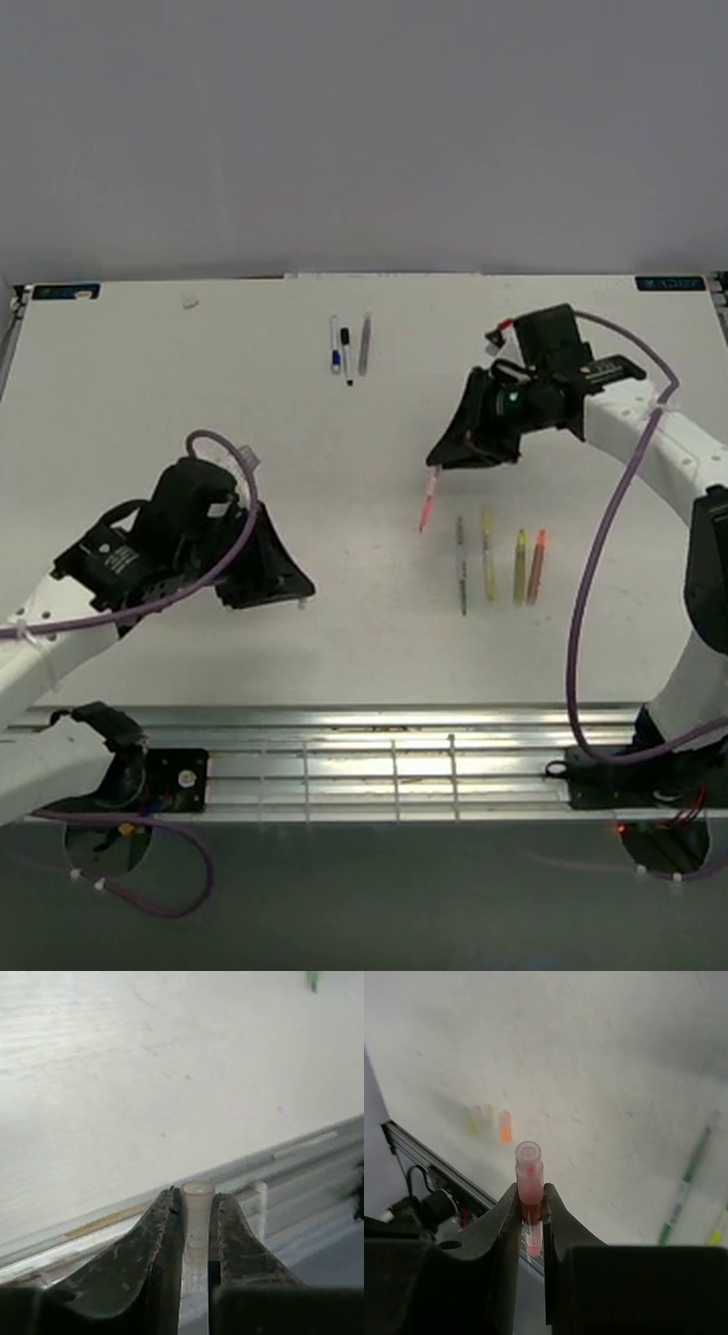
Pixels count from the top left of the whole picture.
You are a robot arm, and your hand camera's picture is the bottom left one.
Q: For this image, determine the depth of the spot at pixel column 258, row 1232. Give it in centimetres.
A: 40.7 centimetres
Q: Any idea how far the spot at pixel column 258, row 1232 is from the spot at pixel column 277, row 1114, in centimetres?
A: 10.2 centimetres
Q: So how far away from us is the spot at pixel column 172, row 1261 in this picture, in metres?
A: 0.098 metres
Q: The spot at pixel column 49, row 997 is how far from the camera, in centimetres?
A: 23.9 centimetres
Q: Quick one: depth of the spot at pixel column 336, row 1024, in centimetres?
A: 36.0 centimetres
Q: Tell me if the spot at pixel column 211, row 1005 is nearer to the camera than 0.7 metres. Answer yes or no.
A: yes
